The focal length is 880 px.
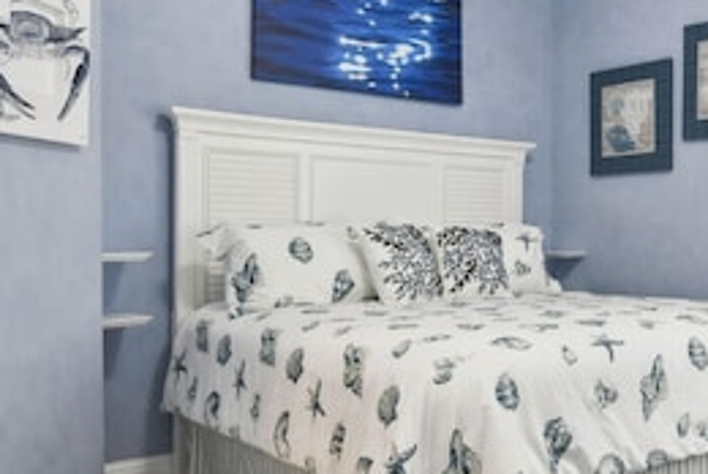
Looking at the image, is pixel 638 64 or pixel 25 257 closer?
pixel 25 257

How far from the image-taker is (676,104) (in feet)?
13.5

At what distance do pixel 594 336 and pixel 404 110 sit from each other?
218 centimetres

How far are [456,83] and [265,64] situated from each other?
103 cm

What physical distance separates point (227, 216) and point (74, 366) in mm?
946

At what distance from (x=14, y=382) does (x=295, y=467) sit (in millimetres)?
858

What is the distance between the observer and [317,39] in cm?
420

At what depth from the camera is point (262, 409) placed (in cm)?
295

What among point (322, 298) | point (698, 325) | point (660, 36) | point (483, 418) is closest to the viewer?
point (483, 418)

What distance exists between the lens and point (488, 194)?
4.61 m

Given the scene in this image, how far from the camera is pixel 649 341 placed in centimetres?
258

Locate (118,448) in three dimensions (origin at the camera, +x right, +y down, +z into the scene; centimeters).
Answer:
(-88, 83, 375)

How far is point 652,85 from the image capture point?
14.0ft

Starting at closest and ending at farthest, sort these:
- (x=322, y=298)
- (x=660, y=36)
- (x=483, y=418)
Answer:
(x=483, y=418)
(x=322, y=298)
(x=660, y=36)

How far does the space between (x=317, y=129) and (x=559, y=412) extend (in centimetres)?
212

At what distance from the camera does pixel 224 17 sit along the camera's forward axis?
4.02 metres

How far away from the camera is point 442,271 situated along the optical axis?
12.2 feet

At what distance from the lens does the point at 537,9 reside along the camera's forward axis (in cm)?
490

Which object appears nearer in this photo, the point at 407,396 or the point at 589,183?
the point at 407,396

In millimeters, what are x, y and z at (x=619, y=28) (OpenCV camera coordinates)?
(1399, -1109, 4476)

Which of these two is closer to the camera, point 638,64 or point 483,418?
point 483,418

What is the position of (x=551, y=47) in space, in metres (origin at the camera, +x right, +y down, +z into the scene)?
(1.13, -1.09, 4.94)

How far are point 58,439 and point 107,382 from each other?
0.61 meters
